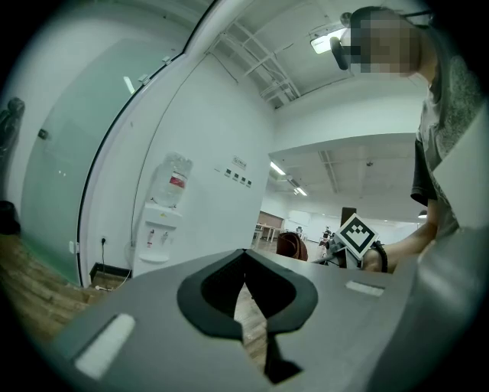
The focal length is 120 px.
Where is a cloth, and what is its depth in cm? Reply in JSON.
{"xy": [292, 247], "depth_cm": 19.4}
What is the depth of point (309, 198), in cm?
502.9
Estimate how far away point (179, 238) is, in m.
1.092
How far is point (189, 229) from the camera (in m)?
1.167
